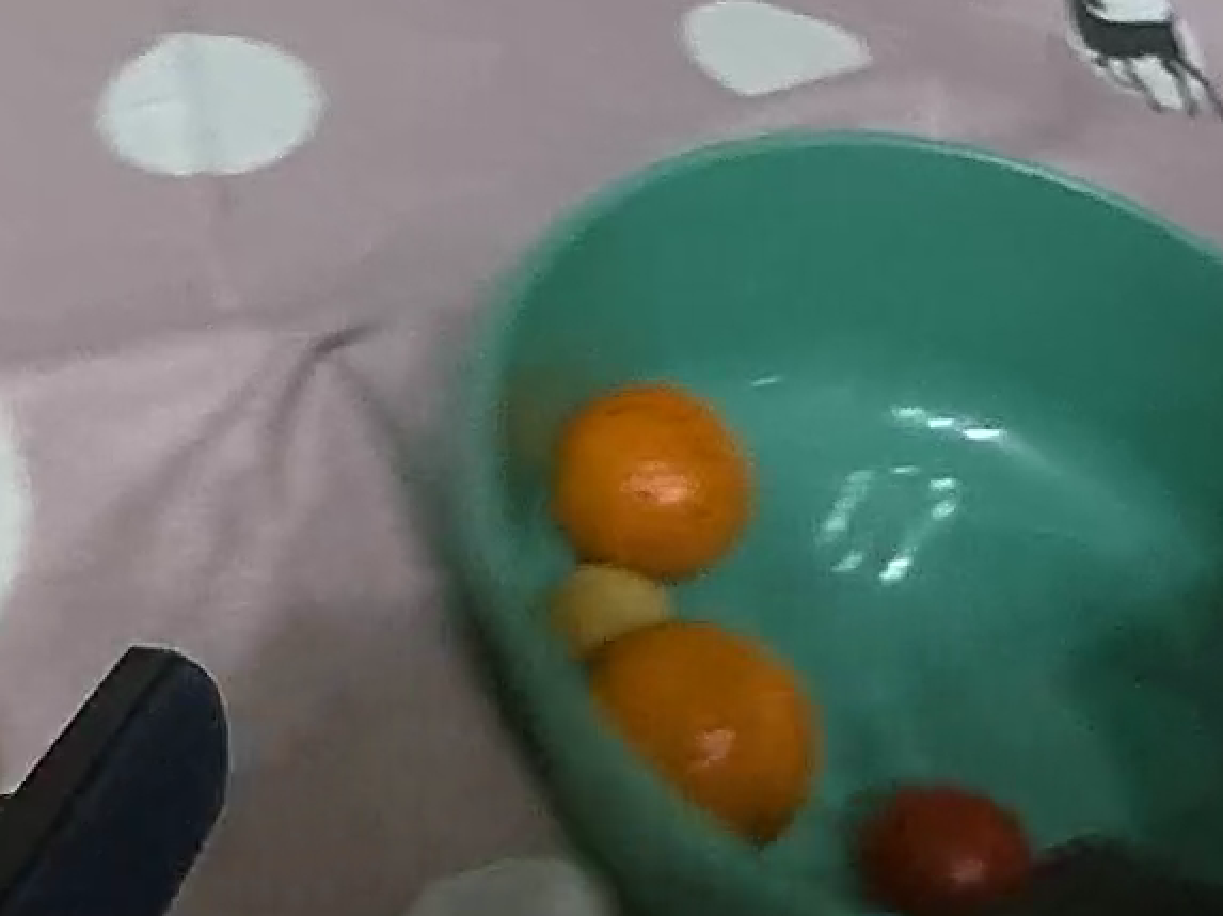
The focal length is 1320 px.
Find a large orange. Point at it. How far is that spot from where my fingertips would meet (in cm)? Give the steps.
Where the fingertips would meet: pixel (746, 627), depth ≈ 13.1 cm
Large orange: pixel (647, 487), depth ≈ 26.8 cm
Forward = object depth − fingertip depth = 26.8 − 13.1 = 13.7 cm
Right of the fingertips ≈ -2.1 cm
Down from the fingertips ≈ 0.7 cm
Distance = √(forward² + right² + down²) = √(13.7² + (-2.1)² + 0.7²) = 13.9 cm
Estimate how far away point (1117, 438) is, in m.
0.328
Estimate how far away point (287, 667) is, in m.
0.231
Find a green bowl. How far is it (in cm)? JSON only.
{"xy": [1061, 468], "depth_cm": 33.2}
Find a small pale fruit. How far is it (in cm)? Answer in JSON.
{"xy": [600, 603], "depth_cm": 25.3}
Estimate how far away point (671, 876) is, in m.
0.179
